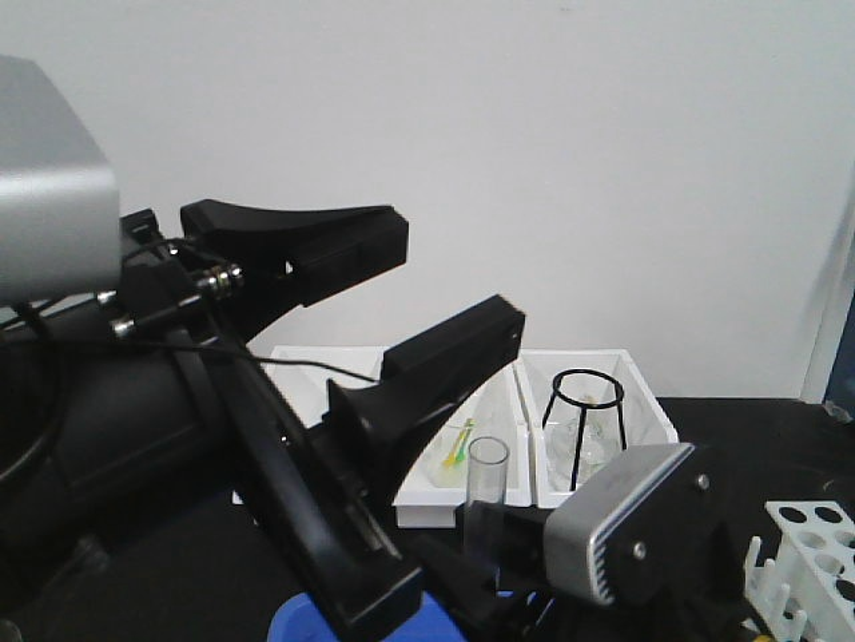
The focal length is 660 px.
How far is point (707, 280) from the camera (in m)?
0.91
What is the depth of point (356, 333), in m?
0.94
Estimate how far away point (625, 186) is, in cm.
85.3
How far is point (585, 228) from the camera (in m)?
0.87
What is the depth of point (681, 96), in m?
0.81
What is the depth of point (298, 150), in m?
0.83
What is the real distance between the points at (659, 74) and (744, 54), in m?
0.10
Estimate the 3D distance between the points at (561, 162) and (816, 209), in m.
0.34
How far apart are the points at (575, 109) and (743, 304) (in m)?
0.37
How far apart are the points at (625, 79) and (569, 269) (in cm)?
24.6
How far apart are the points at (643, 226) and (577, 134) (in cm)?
15.4
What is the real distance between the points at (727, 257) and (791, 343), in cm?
16.7
